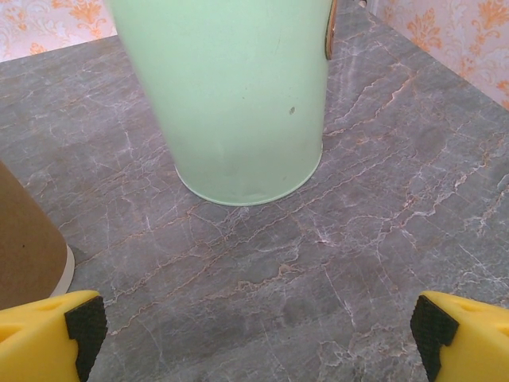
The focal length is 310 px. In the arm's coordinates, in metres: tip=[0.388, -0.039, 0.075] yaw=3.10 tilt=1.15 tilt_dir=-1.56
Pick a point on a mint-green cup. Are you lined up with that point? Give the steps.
Mint-green cup: at (246, 95)
Where the gripper would land if lowered vertically: (275, 352)
Gap right in the picture ≈ -0.002 m
Gap up in the picture ≈ 0.083 m
Picture right, in the arm's axes = (cos(yaw), sin(yaw)) = (cos(3.10), sin(3.10)) = (-0.999, 0.042)
Picture up, in the arm's axes = (-sin(yaw), cos(yaw)) = (-0.042, -0.999)
Move = gap right · picture right + gap up · picture up = -0.002 · (-0.999, 0.042) + 0.083 · (-0.042, -0.999) = (-0.001, -0.083) m
Target = tip + move = (0.388, -0.039) + (-0.001, -0.083) = (0.387, -0.122) m
Length of the move = √((-0.001)² + (-0.083)²) = 0.083 m
Lined up (within 0.02 m)? 0.083 ≥ 0.02, so no
